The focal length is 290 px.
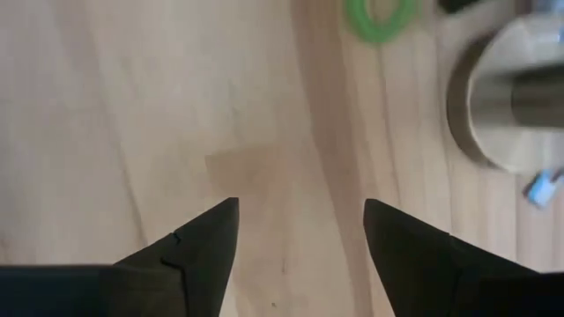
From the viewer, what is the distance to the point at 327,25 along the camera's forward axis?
16.8cm

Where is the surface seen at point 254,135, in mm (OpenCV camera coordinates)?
(-15, -15, 172)

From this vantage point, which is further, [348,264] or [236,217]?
[348,264]

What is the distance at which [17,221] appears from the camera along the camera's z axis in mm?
162

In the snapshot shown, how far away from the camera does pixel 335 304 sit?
196 millimetres

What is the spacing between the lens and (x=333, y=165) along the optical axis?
0.593 ft

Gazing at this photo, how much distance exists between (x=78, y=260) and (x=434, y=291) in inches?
7.49

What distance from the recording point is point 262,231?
181 mm

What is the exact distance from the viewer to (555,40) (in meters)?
0.17

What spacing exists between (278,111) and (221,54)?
0.151 ft

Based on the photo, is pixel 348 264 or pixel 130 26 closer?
pixel 130 26

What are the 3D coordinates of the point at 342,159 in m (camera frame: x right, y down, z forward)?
(0.040, 0.000, 0.181)

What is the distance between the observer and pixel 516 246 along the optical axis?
208 mm

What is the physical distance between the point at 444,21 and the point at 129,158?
0.21m

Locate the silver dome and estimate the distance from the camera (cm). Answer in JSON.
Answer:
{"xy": [506, 97], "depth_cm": 17.0}

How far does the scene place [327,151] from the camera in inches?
7.05

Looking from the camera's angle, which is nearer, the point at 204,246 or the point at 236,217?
the point at 204,246

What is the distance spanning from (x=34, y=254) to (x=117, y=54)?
12.6 centimetres
